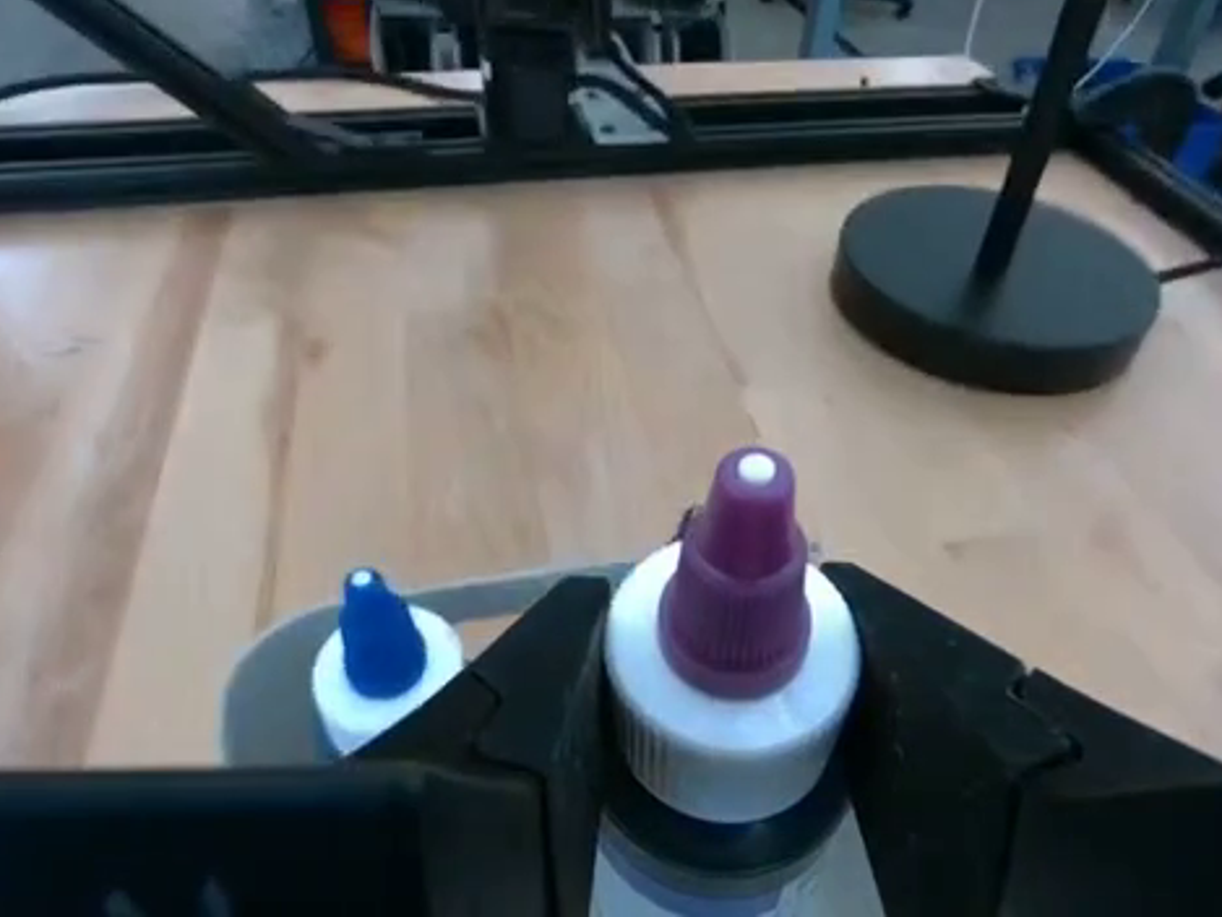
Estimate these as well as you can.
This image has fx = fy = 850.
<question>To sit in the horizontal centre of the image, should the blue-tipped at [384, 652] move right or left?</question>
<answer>Right.</answer>
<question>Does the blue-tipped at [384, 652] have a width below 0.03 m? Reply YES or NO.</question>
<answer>YES.</answer>
